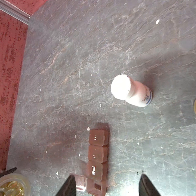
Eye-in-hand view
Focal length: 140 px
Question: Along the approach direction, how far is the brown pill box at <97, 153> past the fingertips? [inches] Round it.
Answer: That'd be 5 inches.

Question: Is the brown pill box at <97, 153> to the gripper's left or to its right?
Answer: It's left for the brown pill box at <97, 153>.

